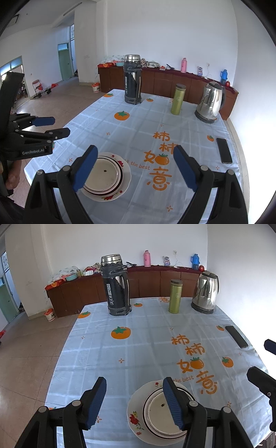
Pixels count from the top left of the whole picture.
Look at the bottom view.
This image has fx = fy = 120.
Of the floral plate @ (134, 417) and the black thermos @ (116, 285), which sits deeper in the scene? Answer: the black thermos
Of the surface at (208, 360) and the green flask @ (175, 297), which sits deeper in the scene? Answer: the green flask @ (175, 297)
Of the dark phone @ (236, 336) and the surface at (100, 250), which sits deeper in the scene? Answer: the surface at (100, 250)
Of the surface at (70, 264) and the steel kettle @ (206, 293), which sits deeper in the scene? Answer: the surface at (70, 264)
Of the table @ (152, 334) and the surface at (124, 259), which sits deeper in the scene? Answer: the surface at (124, 259)
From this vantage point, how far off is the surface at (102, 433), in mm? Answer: 237 millimeters
